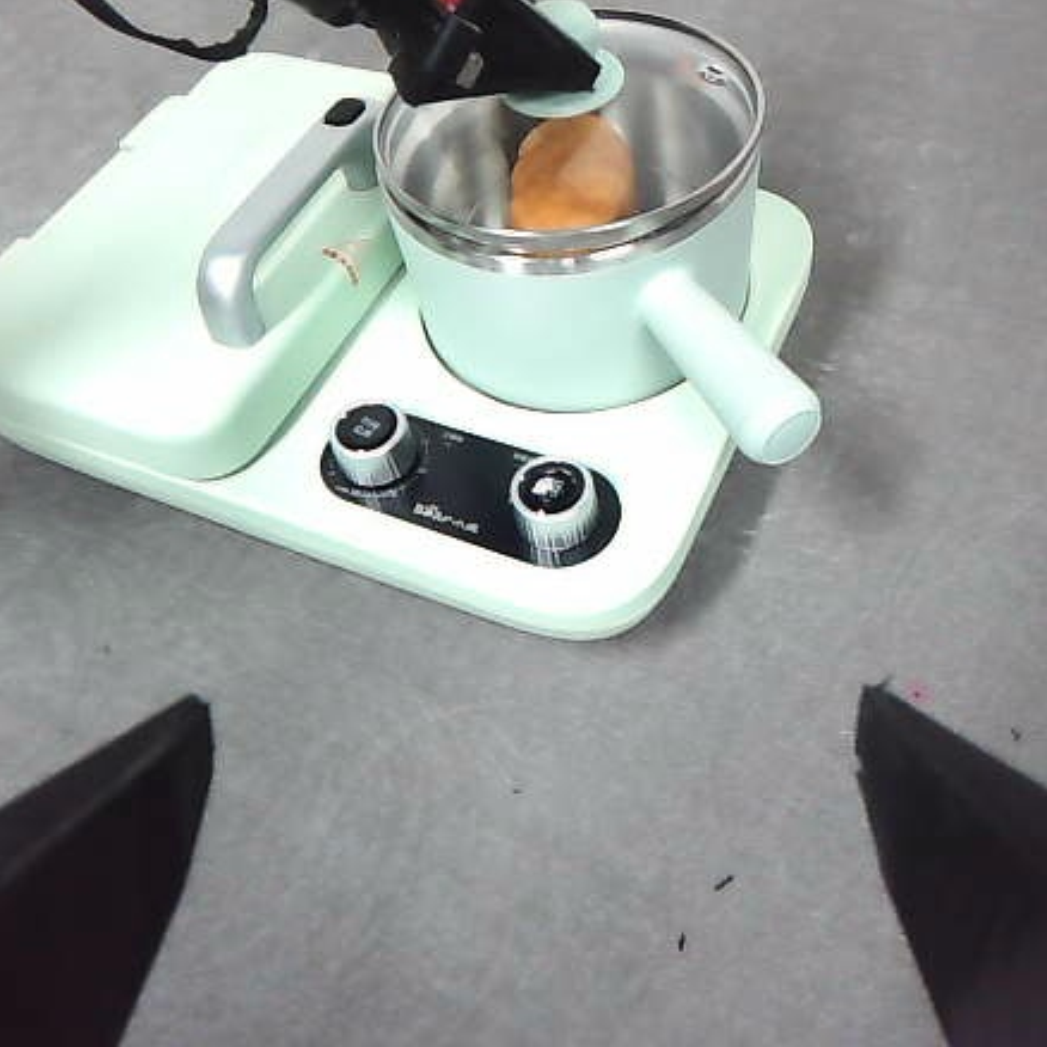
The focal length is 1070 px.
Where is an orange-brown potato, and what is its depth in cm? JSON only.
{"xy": [574, 168], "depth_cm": 42.9}
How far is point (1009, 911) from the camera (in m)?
0.090
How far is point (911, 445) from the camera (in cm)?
49.4
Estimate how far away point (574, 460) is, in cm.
42.1
